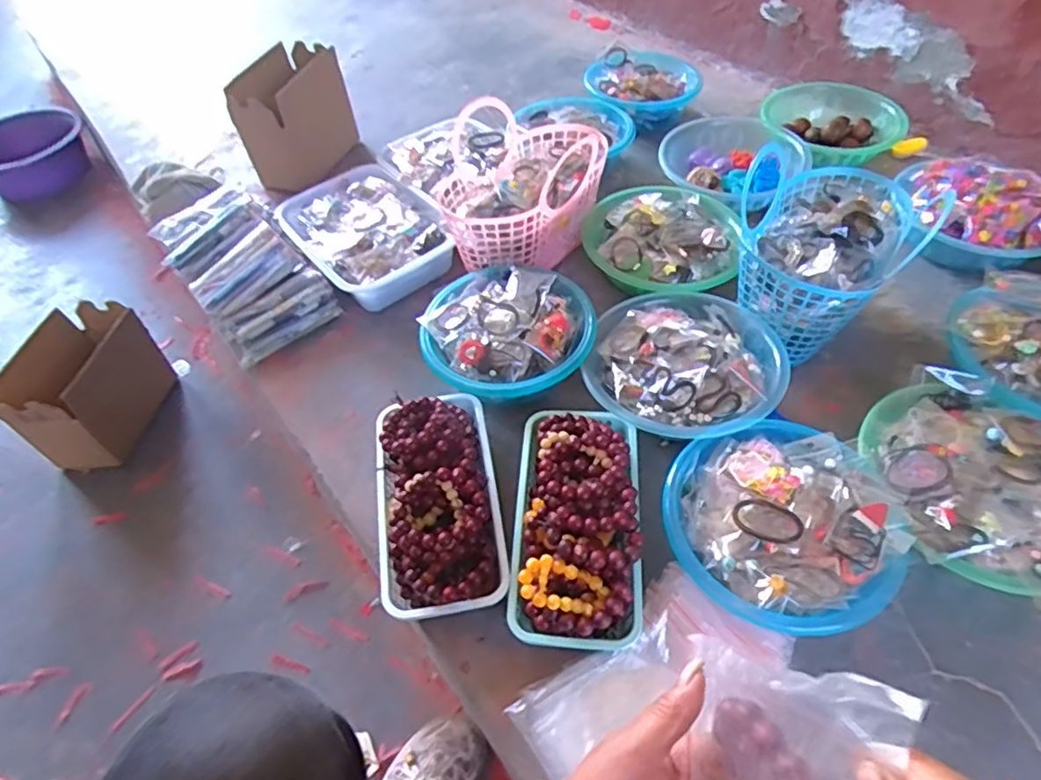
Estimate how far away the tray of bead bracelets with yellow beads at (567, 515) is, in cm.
63.6
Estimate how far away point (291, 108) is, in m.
1.01
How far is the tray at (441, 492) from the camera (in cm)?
66.4
